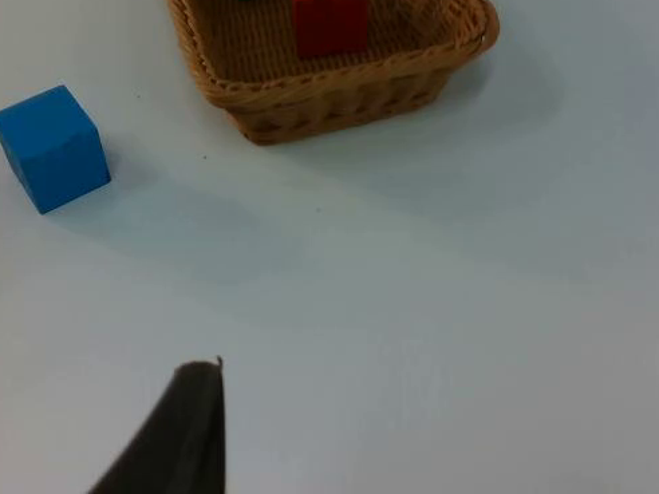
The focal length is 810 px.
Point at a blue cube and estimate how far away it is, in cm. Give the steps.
Pixel: (47, 133)
Opposite edges: (29, 98), (77, 196)
Size in the image = √((77 − 29)² + (196 − 98)²) = 109 px
Actual size ≈ 6.6 cm
Distance from the camera = focal length × actual size / size in the image = 810 × 6.6 / 109 = 49.0 cm
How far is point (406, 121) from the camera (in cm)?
54.7
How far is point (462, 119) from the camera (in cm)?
54.5
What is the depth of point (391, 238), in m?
0.48
